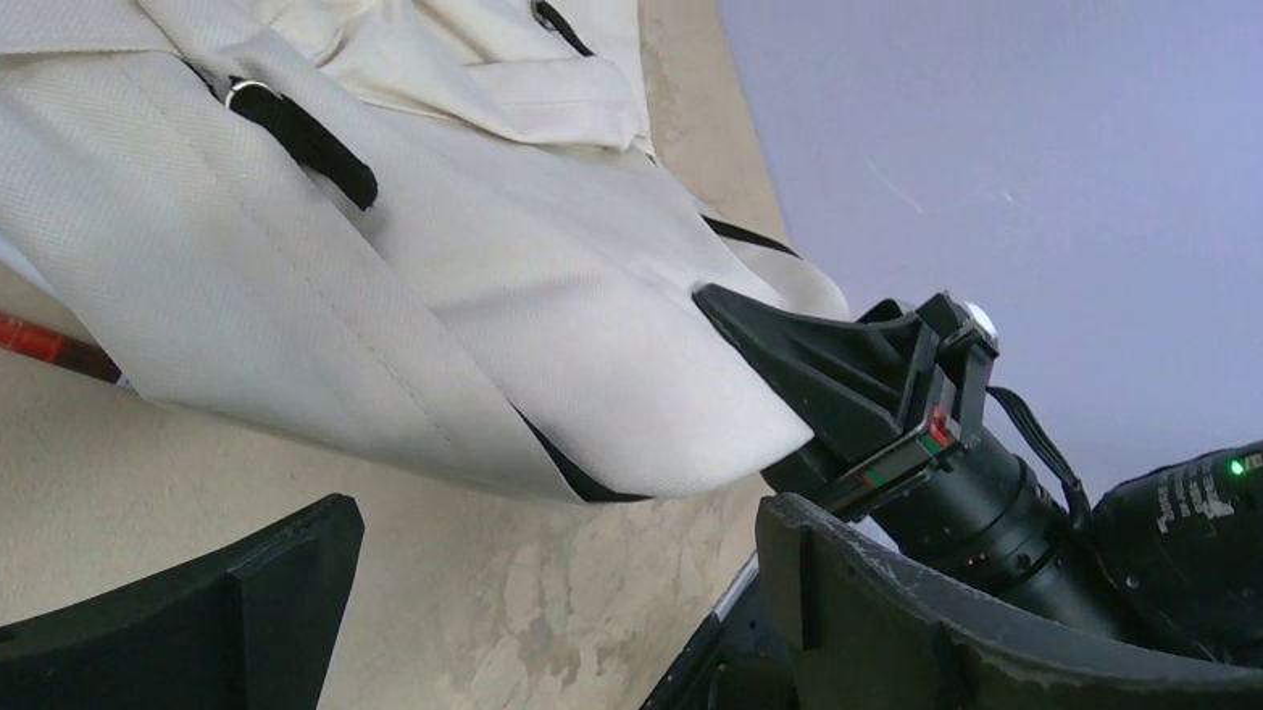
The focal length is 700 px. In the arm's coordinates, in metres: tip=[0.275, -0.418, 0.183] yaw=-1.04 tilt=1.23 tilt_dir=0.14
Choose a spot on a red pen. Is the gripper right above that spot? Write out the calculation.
Red pen: at (5, 326)
Spot straight below the gripper: (253, 528)
Offset right in the picture ≈ -0.082 m
Offset up in the picture ≈ 0.058 m
Picture right, in the arm's axes = (cos(yaw), sin(yaw)) = (cos(-1.04), sin(-1.04)) = (0.506, -0.862)
Picture up, in the arm's axes = (-sin(yaw), cos(yaw)) = (0.862, 0.506)
Move = offset right * picture right + offset up * picture up = -0.082 * (0.506, -0.862) + 0.058 * (0.862, 0.506) = (0.009, 0.100) m
Target = tip + move = (0.275, -0.418) + (0.009, 0.100) = (0.284, -0.318) m
Distance to move = sqrt(0.009^2 + 0.100^2) = 0.100 m
Lined up (within 0.02 m)? 0.100 >= 0.02, so no
